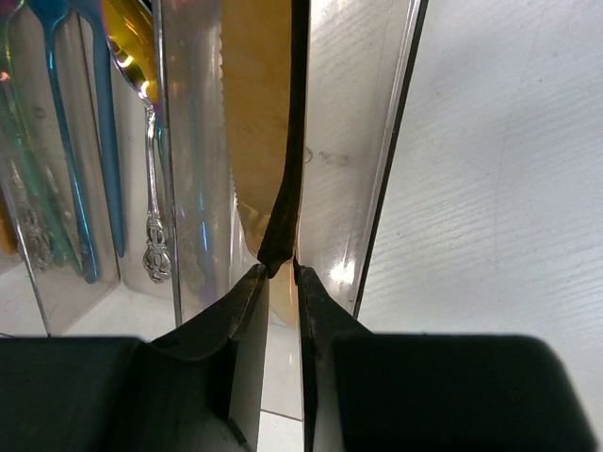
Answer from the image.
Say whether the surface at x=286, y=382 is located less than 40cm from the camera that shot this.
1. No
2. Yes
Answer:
2
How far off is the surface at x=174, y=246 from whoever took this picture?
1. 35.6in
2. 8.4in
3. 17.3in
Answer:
2
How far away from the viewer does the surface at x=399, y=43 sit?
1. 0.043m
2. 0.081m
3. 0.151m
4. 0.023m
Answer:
3
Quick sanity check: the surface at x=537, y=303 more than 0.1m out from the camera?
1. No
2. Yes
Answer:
2
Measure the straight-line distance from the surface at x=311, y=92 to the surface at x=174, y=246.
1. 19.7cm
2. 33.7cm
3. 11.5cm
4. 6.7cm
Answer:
3
